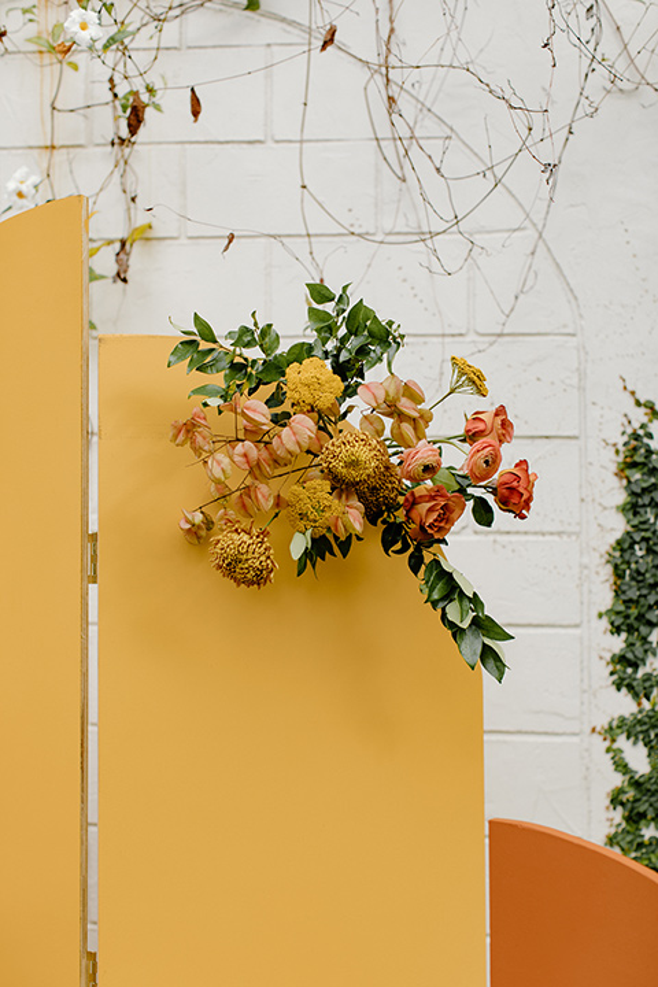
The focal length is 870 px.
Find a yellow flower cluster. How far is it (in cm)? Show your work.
Pixel: (362, 472)
Edges: (333, 439), (395, 507)
Size in the image = sqrt((395 - 333)^2 + (507 - 439)^2) = 92 px
Physical size ≈ 12.4 cm
Depth = focal length * physical size / size in the image = 870 * 12.4 / 92 = 117.3 cm
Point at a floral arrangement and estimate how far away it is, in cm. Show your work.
Pixel: (342, 457)
Edges: (174, 350), (509, 635)
Size in the image = sqrt((509 - 174)^2 + (635 - 350)^2) = 440 px
Physical size ≈ 61.4 cm
Depth = focal length * physical size / size in the image = 870 * 61.4 / 440 = 121.4 cm
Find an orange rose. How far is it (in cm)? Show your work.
Pixel: (432, 512)
Edges: (407, 520), (462, 498)
Size in the image = sqrt((462 - 407)^2 + (520 - 498)^2) = 59 px
Physical size ≈ 8.0 cm
Depth = focal length * physical size / size in the image = 870 * 8.0 / 59 = 118.0 cm
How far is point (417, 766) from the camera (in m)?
1.294
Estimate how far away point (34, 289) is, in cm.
125.5
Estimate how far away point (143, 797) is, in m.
1.271
